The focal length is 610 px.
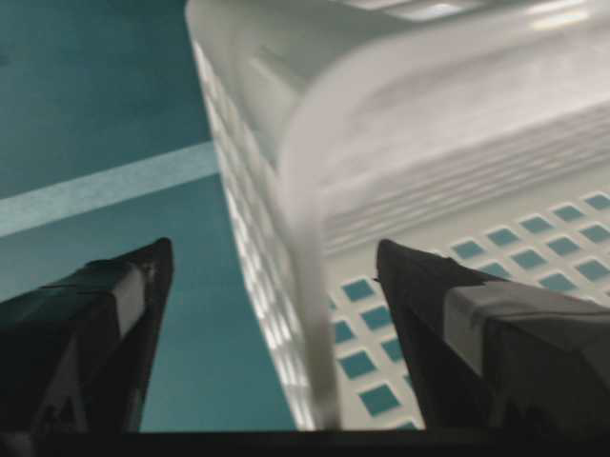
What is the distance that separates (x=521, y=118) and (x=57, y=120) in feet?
0.573

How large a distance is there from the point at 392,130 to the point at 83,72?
0.356 ft

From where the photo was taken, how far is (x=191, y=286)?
0.743ft

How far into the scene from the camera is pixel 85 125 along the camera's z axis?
0.183 metres

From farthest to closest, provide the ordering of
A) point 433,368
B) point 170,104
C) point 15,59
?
point 170,104
point 15,59
point 433,368

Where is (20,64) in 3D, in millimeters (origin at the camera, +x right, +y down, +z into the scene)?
(-76, -45, 168)

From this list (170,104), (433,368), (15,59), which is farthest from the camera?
(170,104)

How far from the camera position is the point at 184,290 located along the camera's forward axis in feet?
0.743

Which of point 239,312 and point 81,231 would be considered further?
point 239,312

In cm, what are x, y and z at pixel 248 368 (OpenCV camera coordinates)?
(-1.9, 6.0, 26.0)

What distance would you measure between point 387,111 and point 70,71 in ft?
0.350

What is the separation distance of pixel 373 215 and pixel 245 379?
0.294 feet

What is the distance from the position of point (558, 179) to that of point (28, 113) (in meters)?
0.216

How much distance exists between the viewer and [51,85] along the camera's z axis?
17.4cm

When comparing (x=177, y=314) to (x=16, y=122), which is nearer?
(x=16, y=122)

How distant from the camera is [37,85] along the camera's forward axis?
17.3cm

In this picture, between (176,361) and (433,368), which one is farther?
(176,361)

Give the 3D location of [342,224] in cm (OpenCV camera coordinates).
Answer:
(2.0, -0.1, 24.2)

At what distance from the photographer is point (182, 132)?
19.4cm

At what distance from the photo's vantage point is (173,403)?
9.98 inches

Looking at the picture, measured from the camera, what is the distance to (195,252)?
0.721 feet

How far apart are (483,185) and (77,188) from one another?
0.533 feet

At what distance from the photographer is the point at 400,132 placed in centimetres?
22.6
